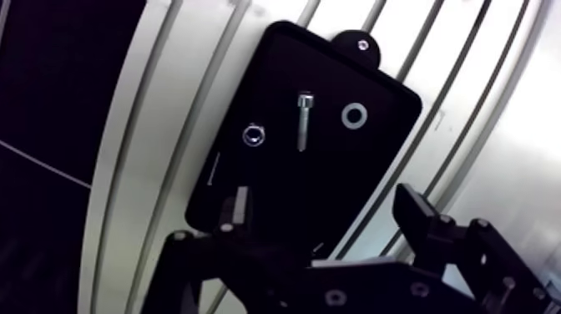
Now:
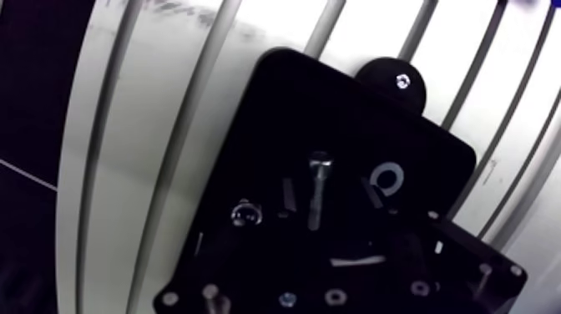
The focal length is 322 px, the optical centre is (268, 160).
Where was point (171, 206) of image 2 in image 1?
[197, 133]
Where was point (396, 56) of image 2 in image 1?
[360, 28]
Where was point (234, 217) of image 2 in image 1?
[244, 137]
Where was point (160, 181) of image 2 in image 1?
[190, 114]
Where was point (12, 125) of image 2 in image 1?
[17, 107]
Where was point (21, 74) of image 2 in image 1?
[28, 58]
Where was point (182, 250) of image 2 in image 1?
[203, 167]
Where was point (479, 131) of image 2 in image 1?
[427, 86]
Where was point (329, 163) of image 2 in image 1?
[311, 96]
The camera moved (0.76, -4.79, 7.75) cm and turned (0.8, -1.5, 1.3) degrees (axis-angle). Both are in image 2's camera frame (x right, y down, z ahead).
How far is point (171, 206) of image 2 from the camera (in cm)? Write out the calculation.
Same point in image 1: (197, 133)
Lens distortion: small
Corrected for the turn = (197, 133) rotated by (-0.8, 1.5, -1.3) degrees = (205, 139)
Disparity in y = 139 − 206 = -67 px
Pixels from centre = 139 − 160 = -21 px
Depth = (focal length × move down − pixels from centre × move ahead) ÷ disparity = (322 × (-4.79) − (-21) × 7.75) ÷ (-67) = (-1542.38 − (-162.75)) ÷ (-67) = -1379.63 ÷ (-67) = 20.6 cm
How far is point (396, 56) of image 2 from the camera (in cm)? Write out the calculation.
Same point in image 1: (360, 28)
Lens distortion: too large to triangulate
Depth by eye ≈ 16.4 cm
